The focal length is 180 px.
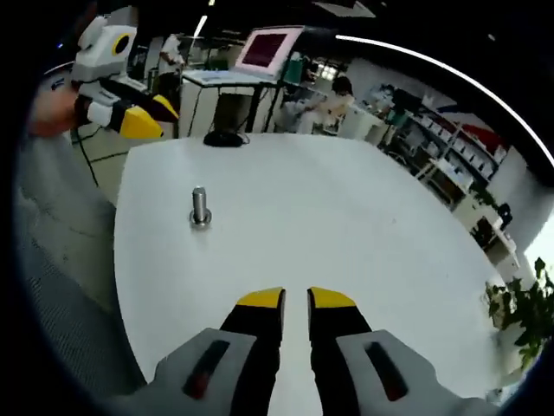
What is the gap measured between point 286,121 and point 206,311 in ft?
7.794

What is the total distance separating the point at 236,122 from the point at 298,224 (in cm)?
215.1

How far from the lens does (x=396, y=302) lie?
9.70 inches

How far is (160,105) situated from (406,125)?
5655 millimetres

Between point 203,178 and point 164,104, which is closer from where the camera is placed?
point 164,104

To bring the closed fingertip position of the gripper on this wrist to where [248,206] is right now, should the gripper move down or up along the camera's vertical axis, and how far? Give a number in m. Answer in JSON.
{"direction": "up", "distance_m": 0.056}

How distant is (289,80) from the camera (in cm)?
149.7

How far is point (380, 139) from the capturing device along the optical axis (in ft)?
11.632

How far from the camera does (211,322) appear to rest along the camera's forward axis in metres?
0.165

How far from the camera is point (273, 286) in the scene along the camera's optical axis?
0.742 ft

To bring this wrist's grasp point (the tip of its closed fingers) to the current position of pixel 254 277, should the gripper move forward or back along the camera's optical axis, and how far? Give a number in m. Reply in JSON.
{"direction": "forward", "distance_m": 0.099}

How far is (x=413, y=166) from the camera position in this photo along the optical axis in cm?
408.0

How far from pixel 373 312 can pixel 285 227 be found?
20.4cm

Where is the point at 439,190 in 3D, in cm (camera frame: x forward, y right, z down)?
(333.3, 352.2, -39.6)

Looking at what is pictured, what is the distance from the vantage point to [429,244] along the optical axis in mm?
404

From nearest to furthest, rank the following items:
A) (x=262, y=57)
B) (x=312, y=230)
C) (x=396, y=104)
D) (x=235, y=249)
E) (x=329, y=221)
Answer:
(x=235, y=249) → (x=312, y=230) → (x=329, y=221) → (x=262, y=57) → (x=396, y=104)

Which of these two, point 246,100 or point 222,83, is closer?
point 222,83

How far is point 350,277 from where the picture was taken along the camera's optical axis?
0.267 m

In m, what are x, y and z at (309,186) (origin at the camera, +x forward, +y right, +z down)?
(0.427, 0.041, -0.047)

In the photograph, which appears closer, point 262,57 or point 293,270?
point 293,270

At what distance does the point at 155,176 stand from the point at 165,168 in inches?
1.37

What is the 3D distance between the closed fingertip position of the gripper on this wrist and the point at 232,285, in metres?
0.128

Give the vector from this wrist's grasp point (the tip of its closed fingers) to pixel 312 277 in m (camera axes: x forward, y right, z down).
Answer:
(0.124, 0.019, 0.048)

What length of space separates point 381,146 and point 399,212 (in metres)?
3.979

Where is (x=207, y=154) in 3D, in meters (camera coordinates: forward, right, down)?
(0.413, -0.213, -0.131)

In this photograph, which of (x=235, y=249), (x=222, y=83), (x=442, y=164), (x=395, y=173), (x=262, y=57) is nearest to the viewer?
(x=235, y=249)

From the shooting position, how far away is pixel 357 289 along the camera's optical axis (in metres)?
0.253
